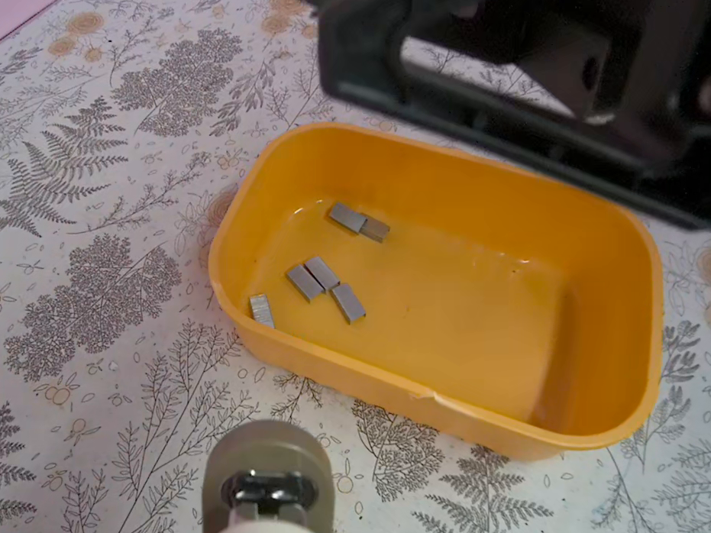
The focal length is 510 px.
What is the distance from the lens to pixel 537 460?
319 mm

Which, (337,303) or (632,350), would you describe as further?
(337,303)

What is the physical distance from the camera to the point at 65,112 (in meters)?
0.445

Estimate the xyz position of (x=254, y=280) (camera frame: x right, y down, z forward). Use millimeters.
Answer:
(-74, 10, 357)

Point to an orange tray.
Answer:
(428, 384)

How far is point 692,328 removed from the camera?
0.383 m

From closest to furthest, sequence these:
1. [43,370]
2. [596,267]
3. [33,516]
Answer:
[33,516]
[43,370]
[596,267]

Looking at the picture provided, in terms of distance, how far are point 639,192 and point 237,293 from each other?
25.8 centimetres

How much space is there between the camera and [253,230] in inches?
13.58

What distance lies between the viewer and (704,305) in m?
0.394

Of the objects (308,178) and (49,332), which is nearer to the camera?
(49,332)

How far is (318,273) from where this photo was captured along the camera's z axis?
0.364 meters

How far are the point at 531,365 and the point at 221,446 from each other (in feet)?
0.958

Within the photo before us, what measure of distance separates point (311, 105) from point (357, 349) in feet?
0.771

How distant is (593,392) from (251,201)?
23.2cm

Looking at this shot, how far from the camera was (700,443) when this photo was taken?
0.338 m

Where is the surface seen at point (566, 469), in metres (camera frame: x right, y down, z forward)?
(0.119, 0.112, 0.318)

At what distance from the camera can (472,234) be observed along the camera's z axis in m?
0.391
